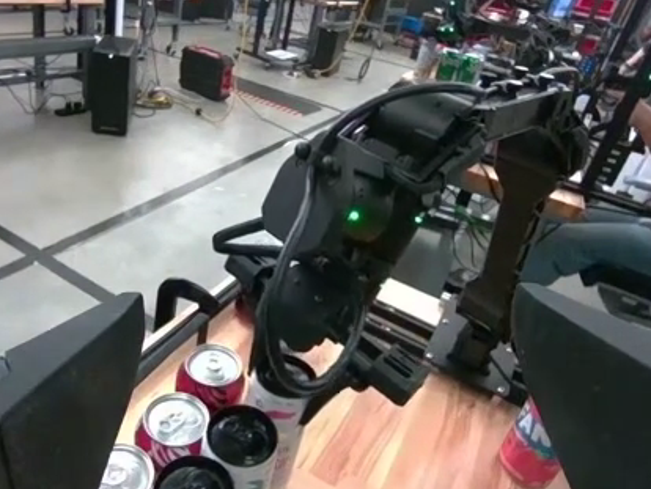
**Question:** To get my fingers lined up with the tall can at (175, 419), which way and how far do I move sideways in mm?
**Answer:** 87 mm to the left, more or less.

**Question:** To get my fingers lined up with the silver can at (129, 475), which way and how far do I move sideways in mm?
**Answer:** 111 mm to the left, more or less.

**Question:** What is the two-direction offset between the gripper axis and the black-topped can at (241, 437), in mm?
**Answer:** In the gripper frame, pointing the fingers straight at the black-topped can at (241, 437) calls for a shift of 30 mm to the left and 220 mm down.

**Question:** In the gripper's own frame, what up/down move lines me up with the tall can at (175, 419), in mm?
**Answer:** The up/down move of the end effector in its own frame that lines it up with the tall can at (175, 419) is 237 mm down.

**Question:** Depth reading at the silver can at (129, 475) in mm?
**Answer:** 370 mm from the camera.

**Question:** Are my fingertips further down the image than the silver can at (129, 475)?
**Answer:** No.

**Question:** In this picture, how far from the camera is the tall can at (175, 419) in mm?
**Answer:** The camera is 420 mm from the tall can at (175, 419).

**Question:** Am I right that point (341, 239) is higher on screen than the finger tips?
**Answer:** Yes.

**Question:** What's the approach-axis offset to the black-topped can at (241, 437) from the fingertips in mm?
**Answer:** Close to 204 mm.

